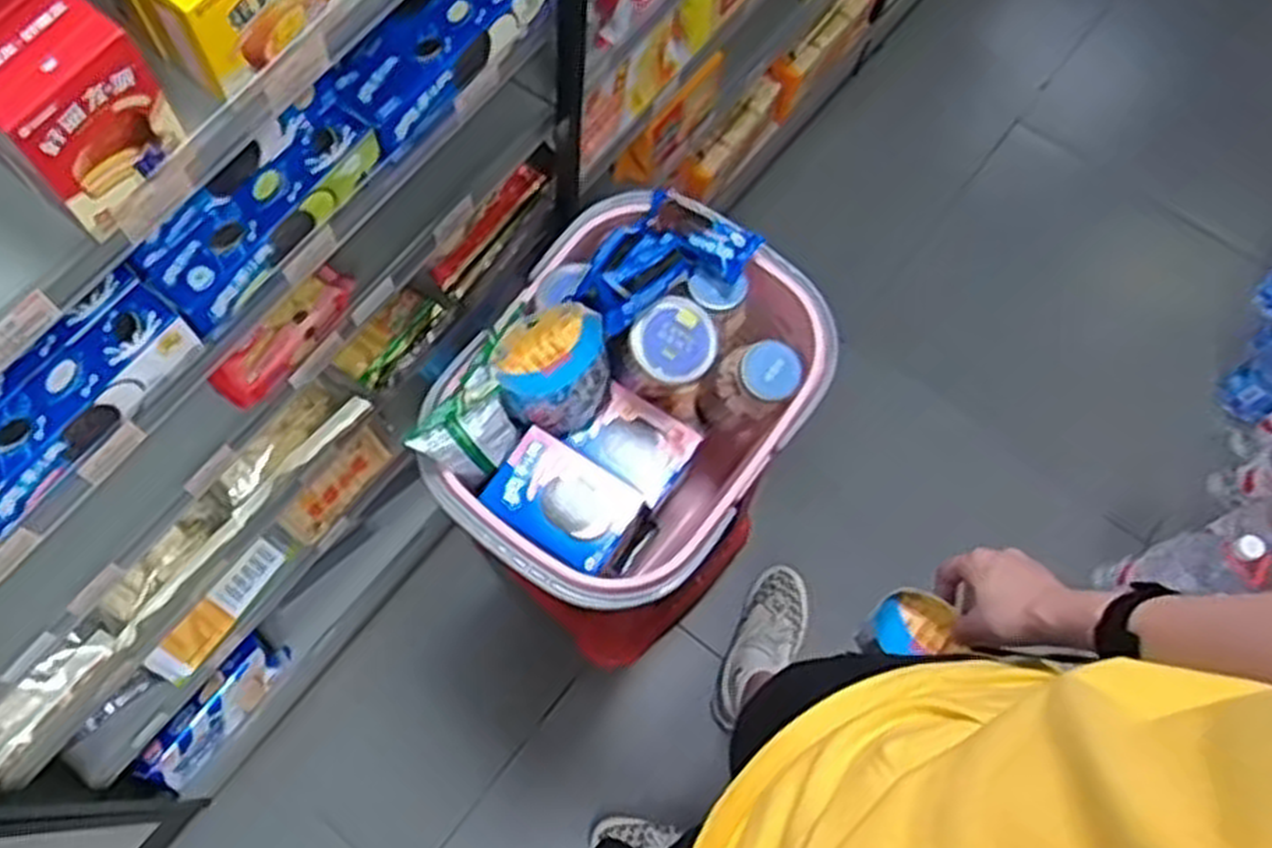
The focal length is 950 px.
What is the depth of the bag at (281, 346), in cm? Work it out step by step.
Opposite edges: (346, 276), (226, 400)
True size: about 16.3 cm
Size in the image = sqrt((346 - 226)^2 + (400 - 276)^2) = 173 px
Distance from the camera = focal length * true size / size in the image = 950 * 16.3 / 173 = 89.5 cm
